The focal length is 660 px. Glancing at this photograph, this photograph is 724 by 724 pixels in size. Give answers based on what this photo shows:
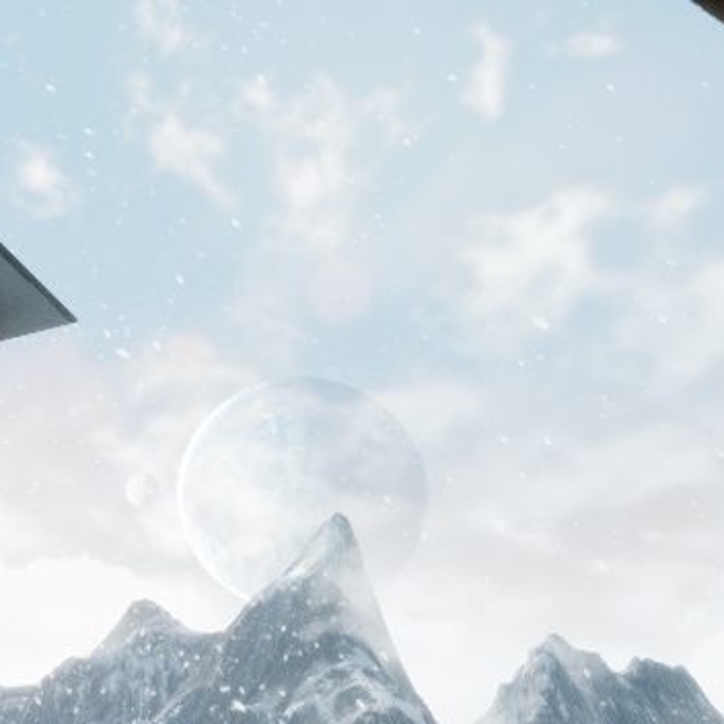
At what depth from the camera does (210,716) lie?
58.1m

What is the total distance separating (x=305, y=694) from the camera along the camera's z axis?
53670 millimetres

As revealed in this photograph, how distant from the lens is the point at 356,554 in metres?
77.7

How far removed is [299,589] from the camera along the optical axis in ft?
235

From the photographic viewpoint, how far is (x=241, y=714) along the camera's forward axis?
46321 millimetres

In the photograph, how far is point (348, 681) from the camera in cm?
5411

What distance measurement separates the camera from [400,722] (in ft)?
154

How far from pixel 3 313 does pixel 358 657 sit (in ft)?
210

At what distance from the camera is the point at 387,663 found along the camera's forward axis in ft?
224

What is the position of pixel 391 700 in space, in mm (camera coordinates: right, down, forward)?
(1580, 25509, 52280)

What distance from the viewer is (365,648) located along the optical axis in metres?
62.3

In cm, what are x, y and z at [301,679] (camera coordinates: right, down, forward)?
(-576, 2672, 5685)

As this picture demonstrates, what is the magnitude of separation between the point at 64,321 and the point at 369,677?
59.8 metres

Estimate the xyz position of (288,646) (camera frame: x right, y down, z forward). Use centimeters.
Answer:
(-767, 2713, 6403)
